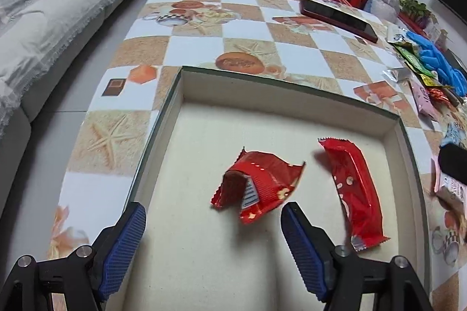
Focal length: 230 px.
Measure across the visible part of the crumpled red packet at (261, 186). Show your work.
Actual size ~ 3.6 cm
Endpoints: (228, 169), (286, 199)
Size in the image = sqrt((286 - 228)**2 + (199 - 169)**2) = 65 px
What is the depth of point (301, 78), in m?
0.223
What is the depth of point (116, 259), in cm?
7.5
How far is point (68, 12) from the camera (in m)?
0.701
